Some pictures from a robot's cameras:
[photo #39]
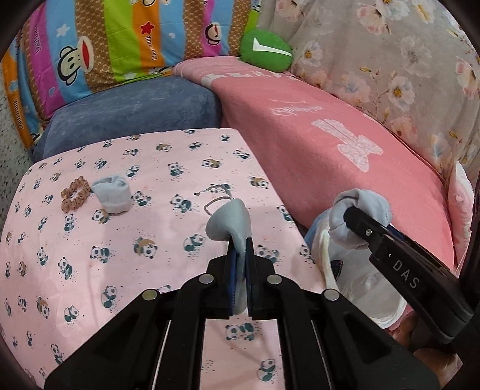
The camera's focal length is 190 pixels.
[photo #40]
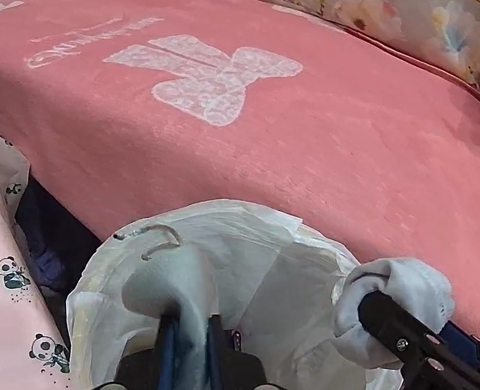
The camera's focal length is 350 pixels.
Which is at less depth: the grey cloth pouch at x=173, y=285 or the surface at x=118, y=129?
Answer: The grey cloth pouch at x=173, y=285
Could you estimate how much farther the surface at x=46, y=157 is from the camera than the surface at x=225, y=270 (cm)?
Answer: About 11.4 cm
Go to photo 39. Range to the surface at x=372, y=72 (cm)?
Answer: About 60.8 cm
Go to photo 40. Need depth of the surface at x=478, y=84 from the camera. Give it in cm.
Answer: About 73.0 cm
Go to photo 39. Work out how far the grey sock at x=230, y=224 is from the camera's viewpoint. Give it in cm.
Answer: About 11.8 cm
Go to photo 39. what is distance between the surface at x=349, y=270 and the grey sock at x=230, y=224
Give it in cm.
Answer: About 46.0 cm
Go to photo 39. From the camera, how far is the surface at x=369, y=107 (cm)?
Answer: About 74.9 cm
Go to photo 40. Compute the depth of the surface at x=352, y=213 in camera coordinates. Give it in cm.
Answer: About 33.2 cm
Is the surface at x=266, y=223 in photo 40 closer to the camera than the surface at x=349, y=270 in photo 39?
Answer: Yes
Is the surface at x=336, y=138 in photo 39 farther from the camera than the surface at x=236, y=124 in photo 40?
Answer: Yes
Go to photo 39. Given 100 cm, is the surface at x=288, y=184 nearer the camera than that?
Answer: Yes
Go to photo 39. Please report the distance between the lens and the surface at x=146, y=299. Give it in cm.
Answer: About 5.7 cm
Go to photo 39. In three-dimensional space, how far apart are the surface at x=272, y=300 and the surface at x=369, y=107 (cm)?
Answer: About 110.7 cm
